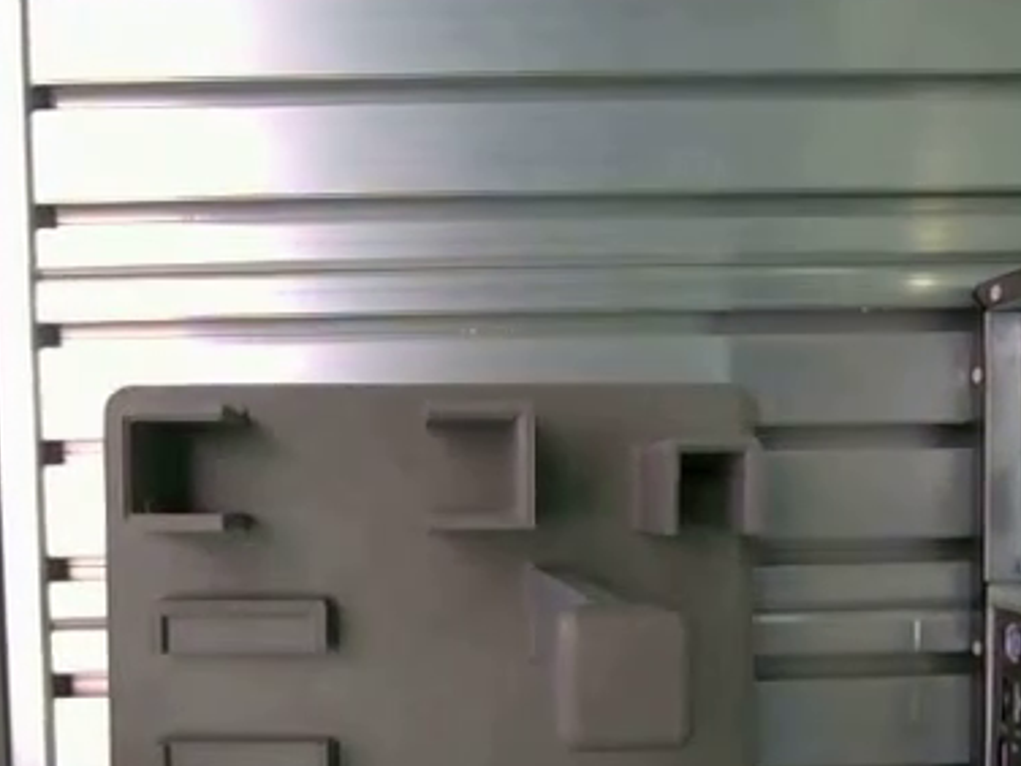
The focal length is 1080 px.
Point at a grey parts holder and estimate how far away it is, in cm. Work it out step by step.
Location: (468, 620)
Opposite edges: (113, 695), (751, 686)
Size in pixels = sqrt((751 - 113)**2 + (695 - 686)**2) = 638 px
True size ~ 21.6 cm
Distance from the camera = focal length * true size / size in pixels = 1080 * 21.6 / 638 = 36.6 cm
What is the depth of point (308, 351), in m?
0.365
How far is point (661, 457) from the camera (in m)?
0.325
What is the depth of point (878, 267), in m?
0.367
